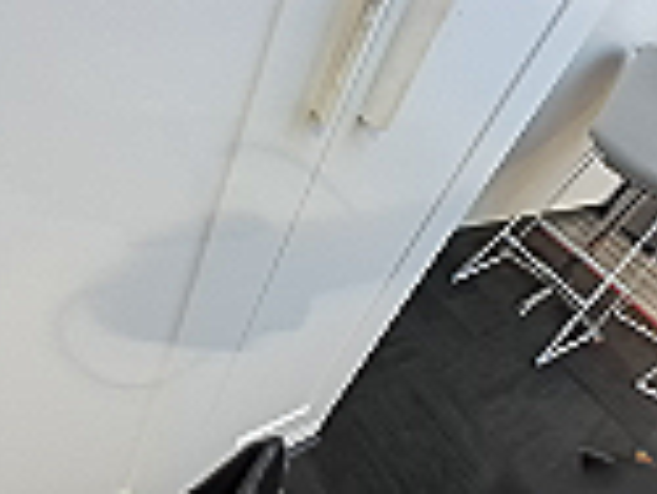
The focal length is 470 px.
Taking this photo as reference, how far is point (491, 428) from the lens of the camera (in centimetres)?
146.0

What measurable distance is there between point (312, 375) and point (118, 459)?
0.378 meters

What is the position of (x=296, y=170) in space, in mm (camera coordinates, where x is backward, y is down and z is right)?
(-509, -81, -33)

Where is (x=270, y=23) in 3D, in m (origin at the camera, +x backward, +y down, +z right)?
(-0.376, -0.175, -0.045)

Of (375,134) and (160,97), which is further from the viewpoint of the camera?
(375,134)

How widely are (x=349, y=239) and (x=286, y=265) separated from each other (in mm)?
101

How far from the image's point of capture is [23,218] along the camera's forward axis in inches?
14.53

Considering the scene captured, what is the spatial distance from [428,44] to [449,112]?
17.2 cm

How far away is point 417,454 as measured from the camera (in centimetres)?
129.4

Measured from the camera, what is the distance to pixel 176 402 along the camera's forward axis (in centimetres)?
70.3

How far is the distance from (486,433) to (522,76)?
1173mm

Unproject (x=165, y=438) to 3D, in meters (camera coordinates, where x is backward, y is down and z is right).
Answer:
(-0.765, 0.312, -0.263)

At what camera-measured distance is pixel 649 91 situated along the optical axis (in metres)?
1.468

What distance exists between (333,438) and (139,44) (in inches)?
44.45

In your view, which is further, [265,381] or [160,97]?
[265,381]

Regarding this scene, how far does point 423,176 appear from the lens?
664 mm

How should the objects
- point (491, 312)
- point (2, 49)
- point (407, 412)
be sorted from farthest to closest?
point (491, 312), point (407, 412), point (2, 49)

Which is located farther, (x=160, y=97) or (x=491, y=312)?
(x=491, y=312)

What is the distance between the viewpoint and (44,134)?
33.7 cm

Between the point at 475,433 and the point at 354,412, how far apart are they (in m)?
0.404

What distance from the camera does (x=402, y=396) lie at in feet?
4.721

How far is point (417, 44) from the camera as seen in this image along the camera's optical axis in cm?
43.7

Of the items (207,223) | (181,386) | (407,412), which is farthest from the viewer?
(407,412)
